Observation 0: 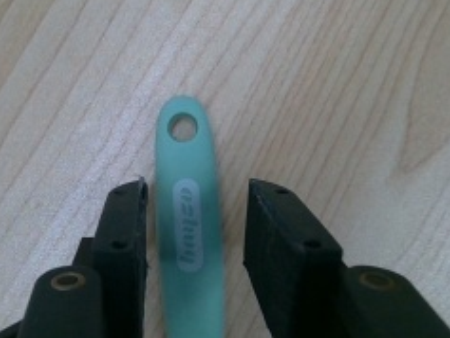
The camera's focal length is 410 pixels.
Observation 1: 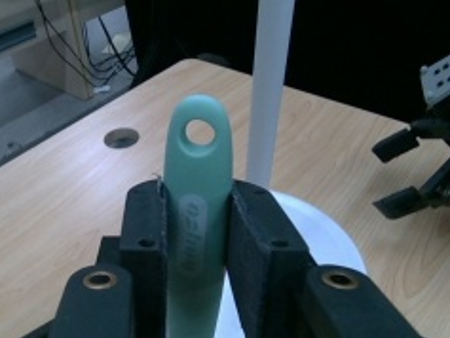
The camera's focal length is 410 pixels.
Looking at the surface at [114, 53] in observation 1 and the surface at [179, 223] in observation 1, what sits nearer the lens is the surface at [179, 223] in observation 1.
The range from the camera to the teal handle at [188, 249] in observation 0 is 11 cm.
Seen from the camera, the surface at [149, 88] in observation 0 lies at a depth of 12 cm.
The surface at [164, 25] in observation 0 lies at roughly 12 cm from the camera.
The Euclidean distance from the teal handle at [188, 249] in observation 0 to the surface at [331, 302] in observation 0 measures 4 cm.
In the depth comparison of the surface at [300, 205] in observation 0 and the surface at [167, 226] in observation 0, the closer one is the surface at [300, 205] in observation 0.
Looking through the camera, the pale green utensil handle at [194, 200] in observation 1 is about 10 cm away.
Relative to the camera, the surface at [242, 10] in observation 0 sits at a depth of 12 cm.
